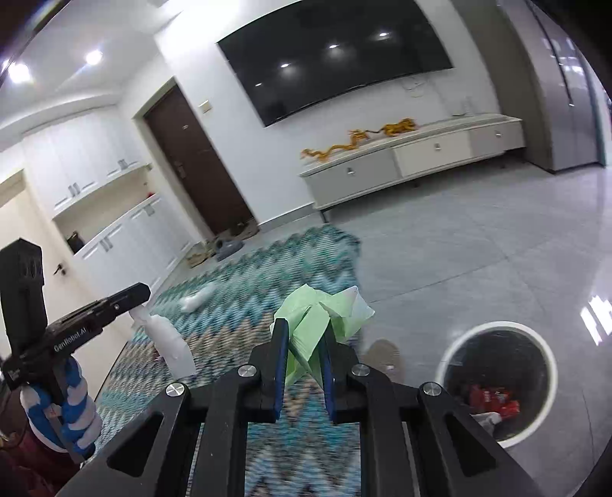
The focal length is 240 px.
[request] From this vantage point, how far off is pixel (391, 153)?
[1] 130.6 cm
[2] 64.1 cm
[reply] 1
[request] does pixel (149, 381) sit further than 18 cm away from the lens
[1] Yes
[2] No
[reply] 1
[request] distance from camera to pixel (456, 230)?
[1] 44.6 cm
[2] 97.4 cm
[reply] 2
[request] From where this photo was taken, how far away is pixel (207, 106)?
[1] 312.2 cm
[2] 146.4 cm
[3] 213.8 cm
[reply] 2
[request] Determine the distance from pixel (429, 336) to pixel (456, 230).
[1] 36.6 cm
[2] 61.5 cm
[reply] 2
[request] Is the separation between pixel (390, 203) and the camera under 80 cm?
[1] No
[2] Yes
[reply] 1
